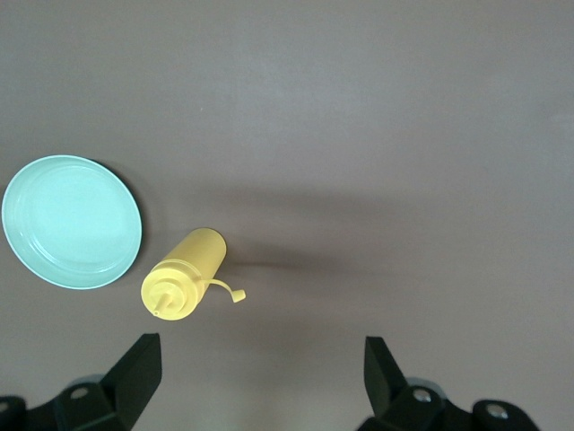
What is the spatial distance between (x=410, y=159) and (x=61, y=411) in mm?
487

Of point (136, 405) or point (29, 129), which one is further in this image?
point (29, 129)

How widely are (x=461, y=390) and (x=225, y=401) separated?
1.329 feet

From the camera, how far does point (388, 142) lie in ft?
1.619

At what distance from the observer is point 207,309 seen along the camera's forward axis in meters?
0.553

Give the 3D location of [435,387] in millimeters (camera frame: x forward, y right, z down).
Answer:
(587, 249, 291)

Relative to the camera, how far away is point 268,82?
1.559 ft

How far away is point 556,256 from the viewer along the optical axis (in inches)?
20.99

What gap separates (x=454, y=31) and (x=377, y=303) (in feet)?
1.327

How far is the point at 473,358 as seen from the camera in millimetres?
575

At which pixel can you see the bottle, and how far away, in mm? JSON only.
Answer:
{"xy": [185, 274], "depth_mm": 366}

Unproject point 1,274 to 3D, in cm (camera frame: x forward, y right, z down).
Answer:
(53.8, -45.1, 9.0)

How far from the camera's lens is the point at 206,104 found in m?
0.482

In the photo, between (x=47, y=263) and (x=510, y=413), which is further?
(x=47, y=263)

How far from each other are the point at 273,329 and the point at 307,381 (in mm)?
112

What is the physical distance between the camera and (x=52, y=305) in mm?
551

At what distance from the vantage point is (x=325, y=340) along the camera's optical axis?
0.566 meters
